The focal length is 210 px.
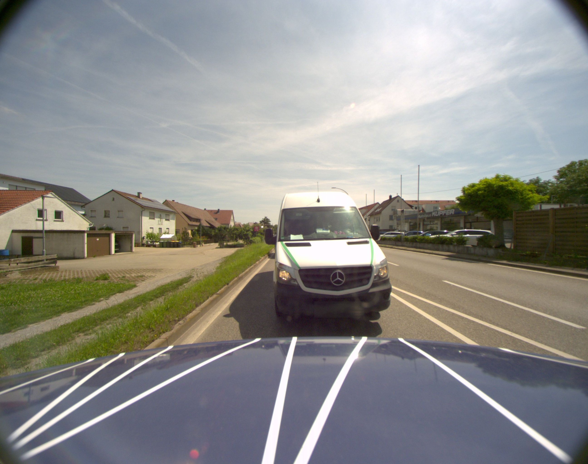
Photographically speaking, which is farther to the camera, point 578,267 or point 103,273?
point 103,273

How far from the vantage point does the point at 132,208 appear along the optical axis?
33768 mm

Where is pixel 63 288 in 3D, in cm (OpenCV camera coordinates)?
(-871, 203, 775)

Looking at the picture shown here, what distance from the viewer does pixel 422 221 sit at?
35092 mm

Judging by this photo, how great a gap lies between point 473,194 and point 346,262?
12.0 metres

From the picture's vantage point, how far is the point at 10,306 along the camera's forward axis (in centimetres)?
563

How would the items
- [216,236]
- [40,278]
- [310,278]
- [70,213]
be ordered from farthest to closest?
[216,236] > [70,213] > [40,278] > [310,278]

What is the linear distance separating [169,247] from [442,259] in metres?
36.0

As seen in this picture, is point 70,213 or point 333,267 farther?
point 70,213

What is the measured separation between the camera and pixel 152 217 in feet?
121

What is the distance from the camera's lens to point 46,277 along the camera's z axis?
34.4 ft

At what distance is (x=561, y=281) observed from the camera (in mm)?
6235

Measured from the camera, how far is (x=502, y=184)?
10.1 meters

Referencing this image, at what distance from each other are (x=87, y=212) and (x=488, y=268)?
4887cm

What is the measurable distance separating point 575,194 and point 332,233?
54.6 meters

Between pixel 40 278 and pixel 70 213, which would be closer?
pixel 40 278

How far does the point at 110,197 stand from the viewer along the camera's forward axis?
3358cm

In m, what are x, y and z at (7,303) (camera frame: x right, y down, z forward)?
(-8.45, 2.02, 6.07)

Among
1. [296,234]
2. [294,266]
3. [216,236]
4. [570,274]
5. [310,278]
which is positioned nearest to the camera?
[310,278]

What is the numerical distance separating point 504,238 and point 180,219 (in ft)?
181

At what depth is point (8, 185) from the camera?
26447mm

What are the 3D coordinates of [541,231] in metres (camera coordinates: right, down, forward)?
(9.87, -0.11, 8.28)

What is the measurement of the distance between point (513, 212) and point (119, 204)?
46.0 meters
